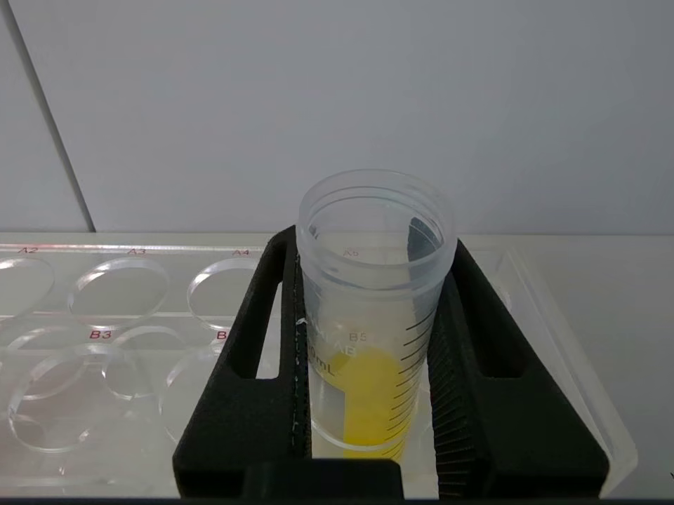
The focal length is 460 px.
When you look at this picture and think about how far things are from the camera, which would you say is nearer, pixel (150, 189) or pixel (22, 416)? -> pixel (22, 416)
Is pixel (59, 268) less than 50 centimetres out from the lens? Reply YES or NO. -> YES
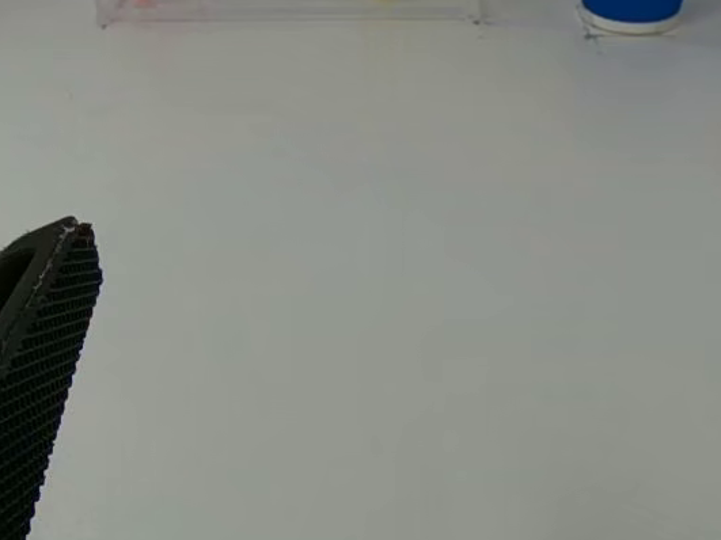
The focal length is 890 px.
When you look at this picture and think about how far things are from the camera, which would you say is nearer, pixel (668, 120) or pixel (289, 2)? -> pixel (668, 120)
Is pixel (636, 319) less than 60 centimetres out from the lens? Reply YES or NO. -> YES
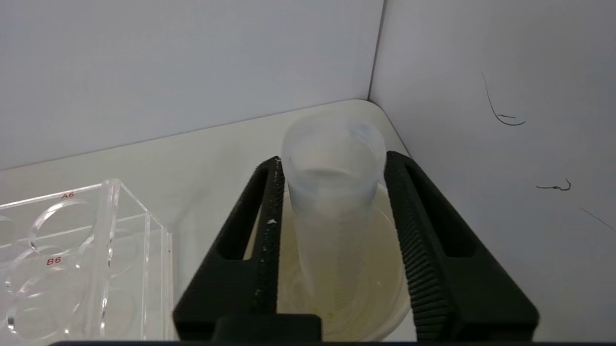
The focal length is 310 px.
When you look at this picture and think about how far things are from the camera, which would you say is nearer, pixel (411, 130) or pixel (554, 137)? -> pixel (554, 137)
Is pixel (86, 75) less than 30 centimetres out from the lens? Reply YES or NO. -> YES
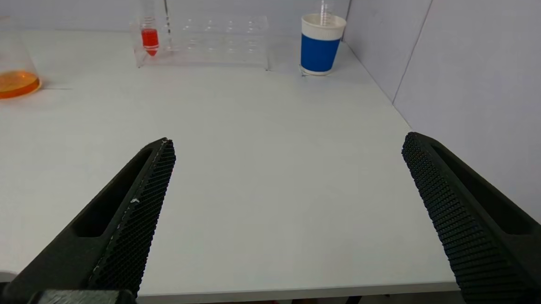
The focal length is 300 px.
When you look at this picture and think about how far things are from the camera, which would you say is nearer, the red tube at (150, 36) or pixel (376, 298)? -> pixel (376, 298)
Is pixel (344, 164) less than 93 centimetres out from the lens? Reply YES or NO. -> YES
